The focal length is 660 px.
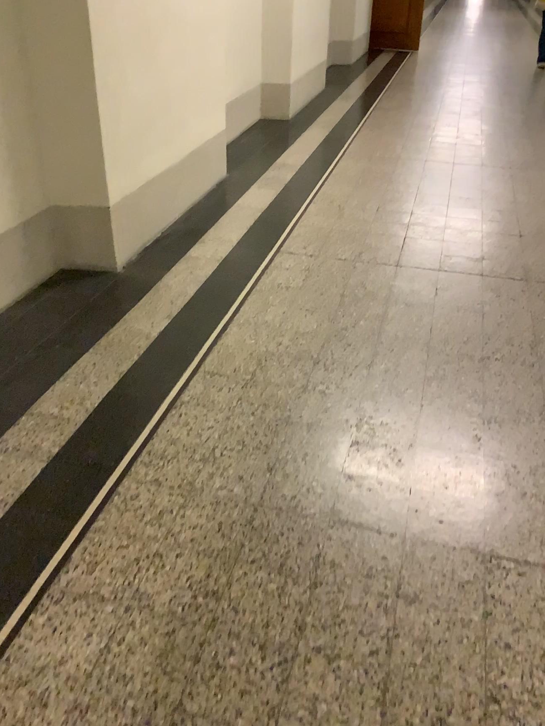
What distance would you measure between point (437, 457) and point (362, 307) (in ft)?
3.27

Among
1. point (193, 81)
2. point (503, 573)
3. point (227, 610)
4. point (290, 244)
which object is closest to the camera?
point (227, 610)

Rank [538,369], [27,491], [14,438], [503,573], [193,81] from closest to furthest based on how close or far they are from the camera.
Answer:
1. [503,573]
2. [27,491]
3. [14,438]
4. [538,369]
5. [193,81]

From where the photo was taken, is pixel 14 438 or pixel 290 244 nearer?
pixel 14 438

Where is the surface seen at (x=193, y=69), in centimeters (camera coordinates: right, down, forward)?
(-45, -168, 378)

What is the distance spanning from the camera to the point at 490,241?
3606 mm

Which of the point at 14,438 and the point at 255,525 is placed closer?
the point at 255,525

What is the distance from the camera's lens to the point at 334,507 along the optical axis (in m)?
1.84

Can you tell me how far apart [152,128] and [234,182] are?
1.13 meters

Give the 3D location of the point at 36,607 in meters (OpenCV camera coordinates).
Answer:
(-0.54, 0.56, 1.53)

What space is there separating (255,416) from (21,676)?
1.04 m

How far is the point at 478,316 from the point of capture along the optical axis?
2841mm

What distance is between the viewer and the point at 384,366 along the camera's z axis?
2468mm

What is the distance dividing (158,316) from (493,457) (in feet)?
4.73

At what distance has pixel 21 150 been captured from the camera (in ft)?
8.96

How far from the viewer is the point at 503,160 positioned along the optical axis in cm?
498

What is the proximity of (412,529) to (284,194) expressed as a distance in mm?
2840

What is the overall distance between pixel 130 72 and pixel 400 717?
9.08 feet

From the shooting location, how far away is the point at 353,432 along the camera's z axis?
2.13 meters

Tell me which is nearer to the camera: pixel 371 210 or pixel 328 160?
pixel 371 210

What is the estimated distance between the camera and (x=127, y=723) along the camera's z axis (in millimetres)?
1315

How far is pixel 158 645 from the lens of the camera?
146 cm

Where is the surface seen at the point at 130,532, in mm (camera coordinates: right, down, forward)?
(-370, 442, 1735)
